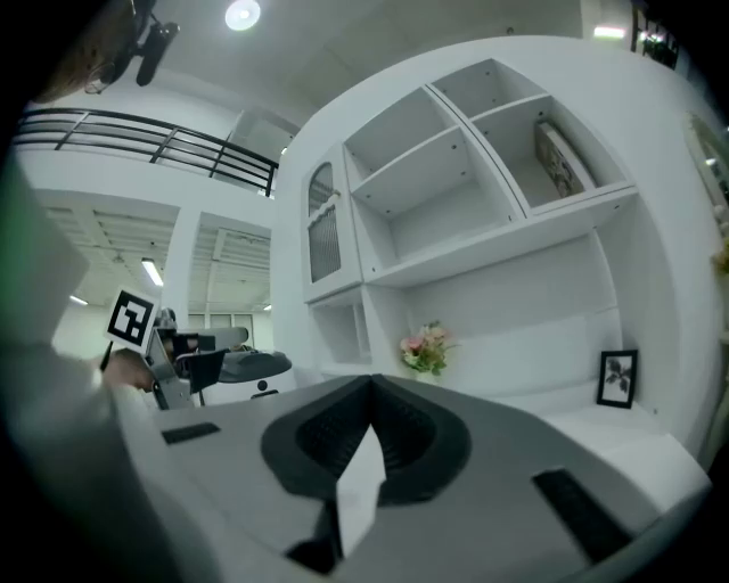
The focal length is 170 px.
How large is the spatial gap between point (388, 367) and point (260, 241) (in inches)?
95.28

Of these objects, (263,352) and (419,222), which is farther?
(263,352)

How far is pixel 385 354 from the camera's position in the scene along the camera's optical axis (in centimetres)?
46.7

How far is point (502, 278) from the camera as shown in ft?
1.474

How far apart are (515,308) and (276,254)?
1.806 metres

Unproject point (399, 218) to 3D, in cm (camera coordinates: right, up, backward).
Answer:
(13.0, 31.1, -69.0)

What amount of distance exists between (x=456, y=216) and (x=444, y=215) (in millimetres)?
43

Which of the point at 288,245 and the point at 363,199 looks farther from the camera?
the point at 288,245

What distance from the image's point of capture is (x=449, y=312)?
550 mm

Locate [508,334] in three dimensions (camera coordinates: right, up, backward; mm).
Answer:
(422, -130, -427)

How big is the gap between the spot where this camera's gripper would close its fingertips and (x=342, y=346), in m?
0.626

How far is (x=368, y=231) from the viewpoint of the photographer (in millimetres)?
563

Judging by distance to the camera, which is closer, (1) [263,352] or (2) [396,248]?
(2) [396,248]

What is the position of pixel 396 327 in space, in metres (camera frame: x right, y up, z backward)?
(0.092, -0.118, -0.550)

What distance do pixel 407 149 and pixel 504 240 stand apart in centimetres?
66.4

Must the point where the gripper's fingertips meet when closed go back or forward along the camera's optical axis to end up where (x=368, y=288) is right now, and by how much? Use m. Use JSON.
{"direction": "forward", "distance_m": 0.376}

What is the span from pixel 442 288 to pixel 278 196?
6.825ft

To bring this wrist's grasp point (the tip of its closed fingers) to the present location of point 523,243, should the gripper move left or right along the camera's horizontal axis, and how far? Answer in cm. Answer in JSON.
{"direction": "right", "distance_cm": 37.8}

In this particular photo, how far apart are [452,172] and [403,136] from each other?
12.74 inches

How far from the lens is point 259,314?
486.2 cm

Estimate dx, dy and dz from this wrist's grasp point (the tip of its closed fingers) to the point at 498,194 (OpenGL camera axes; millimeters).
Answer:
(310, 281, -207)

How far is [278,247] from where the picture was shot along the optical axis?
1.529 m

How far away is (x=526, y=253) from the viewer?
0.402 meters

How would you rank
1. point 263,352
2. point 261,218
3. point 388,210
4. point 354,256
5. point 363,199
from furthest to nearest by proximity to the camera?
point 261,218
point 263,352
point 388,210
point 363,199
point 354,256

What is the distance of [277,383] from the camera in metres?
0.803

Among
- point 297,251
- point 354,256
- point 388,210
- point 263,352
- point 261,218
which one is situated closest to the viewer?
point 354,256

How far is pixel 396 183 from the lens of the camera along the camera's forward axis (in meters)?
0.519
